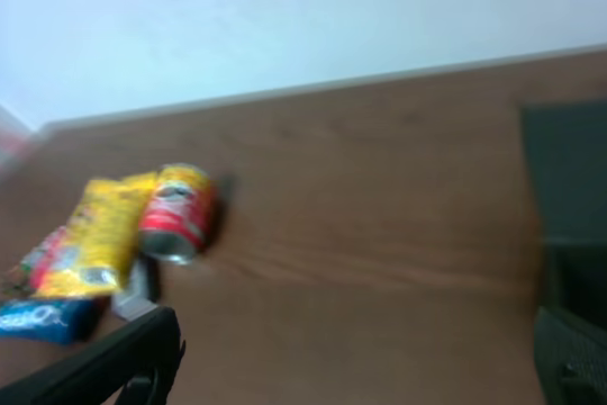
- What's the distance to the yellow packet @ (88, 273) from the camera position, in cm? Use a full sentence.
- The yellow packet @ (88, 273) has a depth from the camera of 40.7cm.
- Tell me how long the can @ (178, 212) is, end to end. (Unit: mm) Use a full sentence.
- In real life, the can @ (178, 212) is about 122mm long.
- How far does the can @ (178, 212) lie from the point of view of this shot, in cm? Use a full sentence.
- The depth of the can @ (178, 212) is 42.0cm.
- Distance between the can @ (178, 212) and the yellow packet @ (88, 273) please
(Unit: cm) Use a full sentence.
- The distance of the can @ (178, 212) from the yellow packet @ (88, 273) is about 12.0cm.
